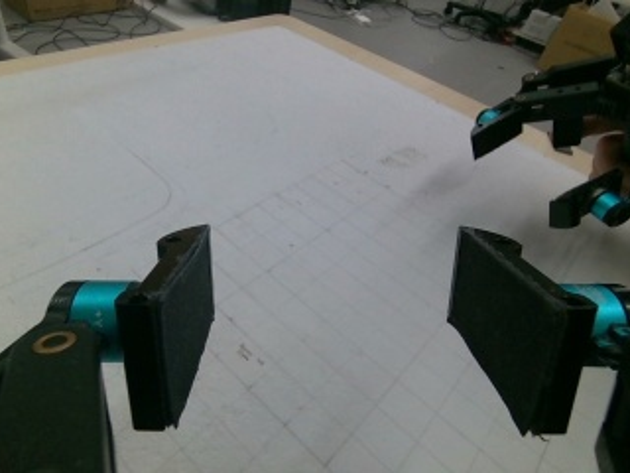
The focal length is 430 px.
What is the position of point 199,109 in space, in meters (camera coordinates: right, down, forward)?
(-0.104, -0.114, 0.378)

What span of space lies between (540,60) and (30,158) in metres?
3.116

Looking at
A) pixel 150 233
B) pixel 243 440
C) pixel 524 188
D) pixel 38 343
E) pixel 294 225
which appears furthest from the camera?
pixel 524 188

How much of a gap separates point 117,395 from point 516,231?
300 mm

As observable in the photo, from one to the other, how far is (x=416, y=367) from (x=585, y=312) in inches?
6.84

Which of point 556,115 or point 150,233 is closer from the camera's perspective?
point 150,233

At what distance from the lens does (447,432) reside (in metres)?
0.208

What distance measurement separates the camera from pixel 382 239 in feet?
0.986

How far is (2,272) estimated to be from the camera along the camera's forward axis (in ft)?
0.710

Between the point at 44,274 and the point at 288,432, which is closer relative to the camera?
the point at 288,432

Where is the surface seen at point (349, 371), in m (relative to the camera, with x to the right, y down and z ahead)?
(0.017, 0.069, 0.220)

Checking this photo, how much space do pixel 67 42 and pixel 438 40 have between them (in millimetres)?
2163

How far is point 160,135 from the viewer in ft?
1.105

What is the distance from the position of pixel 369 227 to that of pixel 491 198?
0.130 m

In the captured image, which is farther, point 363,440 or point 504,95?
point 504,95

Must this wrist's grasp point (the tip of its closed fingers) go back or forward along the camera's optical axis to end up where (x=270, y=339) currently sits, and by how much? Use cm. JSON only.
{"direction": "forward", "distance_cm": 10.9}

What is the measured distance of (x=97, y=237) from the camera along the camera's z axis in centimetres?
24.8

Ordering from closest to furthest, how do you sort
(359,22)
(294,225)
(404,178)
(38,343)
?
(38,343) → (294,225) → (404,178) → (359,22)

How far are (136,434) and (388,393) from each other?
0.119 metres

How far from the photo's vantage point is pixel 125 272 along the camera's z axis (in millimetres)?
233

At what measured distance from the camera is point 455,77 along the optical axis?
2.370 meters

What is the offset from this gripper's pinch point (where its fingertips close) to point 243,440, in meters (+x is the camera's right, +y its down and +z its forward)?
(-0.035, 0.081, 0.070)

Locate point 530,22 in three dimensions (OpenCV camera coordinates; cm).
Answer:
(143.2, -142.5, 290.7)

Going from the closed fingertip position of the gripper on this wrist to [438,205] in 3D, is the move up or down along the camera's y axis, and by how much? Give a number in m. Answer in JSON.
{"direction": "up", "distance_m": 0.032}

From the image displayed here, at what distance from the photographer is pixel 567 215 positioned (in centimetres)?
26.5

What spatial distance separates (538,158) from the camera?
0.442m

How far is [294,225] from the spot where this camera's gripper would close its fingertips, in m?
0.180
